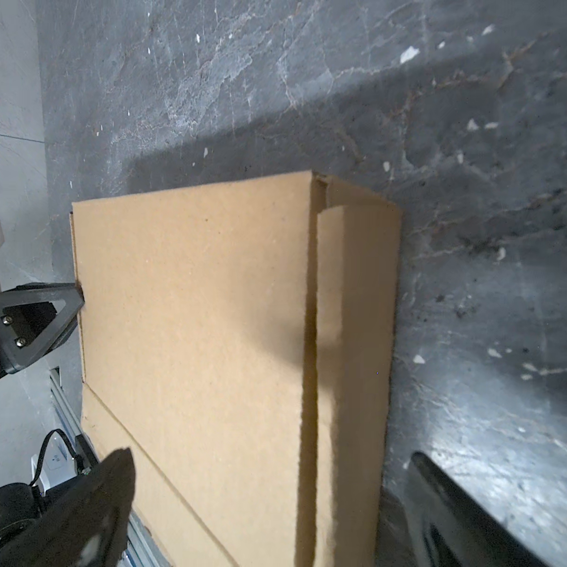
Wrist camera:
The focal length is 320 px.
fingertip-to-cardboard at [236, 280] lateral offset = Left 0.5 inches.
tool tip to the cardboard along axis = 2.3 inches.
gripper line to the cardboard, vertical (wrist cam) = Up 1.1 inches.
